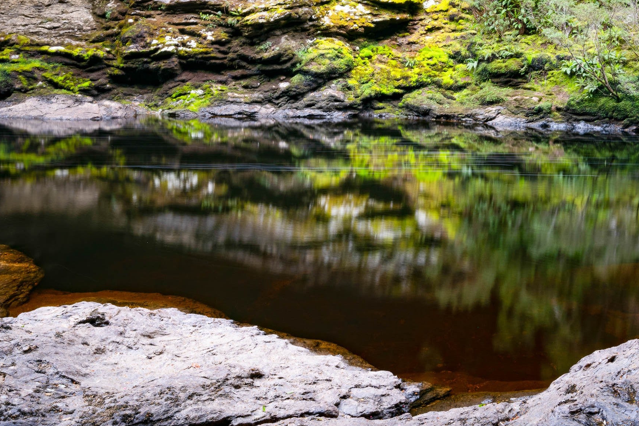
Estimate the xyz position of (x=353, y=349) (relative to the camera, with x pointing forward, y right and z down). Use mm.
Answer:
(3042, 212, 806)

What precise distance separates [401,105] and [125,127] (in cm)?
881

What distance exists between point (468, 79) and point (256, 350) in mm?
15257

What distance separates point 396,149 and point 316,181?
335cm

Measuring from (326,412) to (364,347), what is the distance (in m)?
0.86

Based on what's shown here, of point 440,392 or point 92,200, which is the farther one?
point 92,200

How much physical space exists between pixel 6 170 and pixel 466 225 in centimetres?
704

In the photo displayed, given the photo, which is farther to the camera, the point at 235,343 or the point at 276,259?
the point at 276,259

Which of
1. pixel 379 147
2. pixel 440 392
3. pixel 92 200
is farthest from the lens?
pixel 379 147

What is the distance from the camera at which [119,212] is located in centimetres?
582

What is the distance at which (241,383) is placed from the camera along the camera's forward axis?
2.39 m

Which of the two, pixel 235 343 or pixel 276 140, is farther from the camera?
pixel 276 140

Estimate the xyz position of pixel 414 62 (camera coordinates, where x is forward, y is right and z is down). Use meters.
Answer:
(17.31, 3.46, -5.46)

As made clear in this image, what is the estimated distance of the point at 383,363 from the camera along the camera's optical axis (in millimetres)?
2887

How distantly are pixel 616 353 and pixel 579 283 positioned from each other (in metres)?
1.50

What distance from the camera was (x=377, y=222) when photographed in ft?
18.0

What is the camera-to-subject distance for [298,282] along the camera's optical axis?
12.9 feet

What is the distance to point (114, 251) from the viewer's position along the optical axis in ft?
15.4

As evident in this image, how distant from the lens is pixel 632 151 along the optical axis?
31.8 ft

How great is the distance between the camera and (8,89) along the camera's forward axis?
18415mm

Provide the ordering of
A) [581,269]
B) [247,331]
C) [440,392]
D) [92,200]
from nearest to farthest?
[440,392]
[247,331]
[581,269]
[92,200]

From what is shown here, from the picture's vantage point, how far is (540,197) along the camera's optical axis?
633 cm

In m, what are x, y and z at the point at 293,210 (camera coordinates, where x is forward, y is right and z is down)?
(5.96, -0.29, -0.04)
